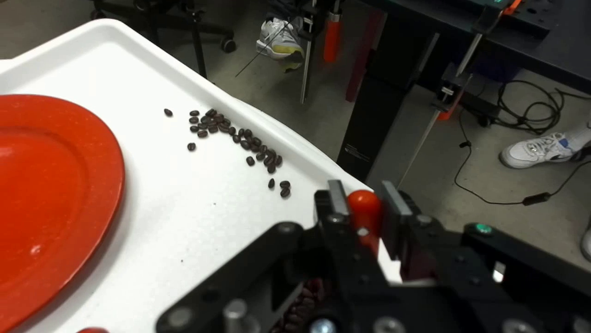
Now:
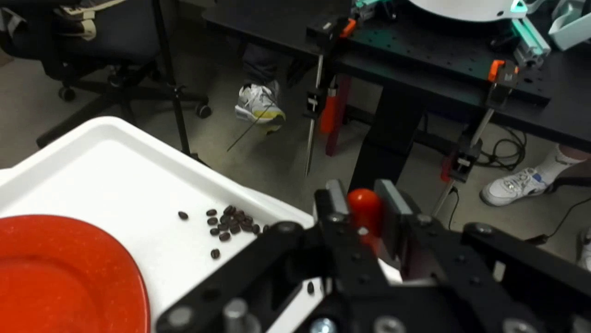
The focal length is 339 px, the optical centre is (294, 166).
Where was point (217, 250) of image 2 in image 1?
[193, 144]
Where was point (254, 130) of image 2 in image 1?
[274, 67]
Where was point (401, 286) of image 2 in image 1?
on the gripper
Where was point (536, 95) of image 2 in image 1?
[534, 25]
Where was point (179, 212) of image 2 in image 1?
[165, 109]
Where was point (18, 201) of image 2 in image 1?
[26, 84]
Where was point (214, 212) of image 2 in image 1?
[197, 112]
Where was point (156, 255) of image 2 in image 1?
[140, 142]
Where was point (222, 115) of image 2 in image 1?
[246, 51]
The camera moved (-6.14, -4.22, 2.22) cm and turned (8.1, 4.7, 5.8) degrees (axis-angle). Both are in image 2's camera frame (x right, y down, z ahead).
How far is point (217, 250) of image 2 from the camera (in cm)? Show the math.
Same point in image 1: (193, 144)
Lens distortion: small
Without the rotation = (193, 144) rotated by (-8.1, -4.7, -5.8) degrees = (162, 204)
Shift in x = 162 - 217 = -55 px
Pixels from centre = 162 - 294 = -132 px
Depth = (focal length × move right - pixels from centre × move ahead) / shift = (339 × (-6.14) - (-132) × 2.22) / (-55) = (-2081.46 - (-293.04)) / (-55) = -1788.42 / (-55) = 32.5 cm
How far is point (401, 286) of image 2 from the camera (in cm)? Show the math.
Same point in image 1: it moves with the camera, so can't triangulate
Depth by eye ≈ 9.8 cm
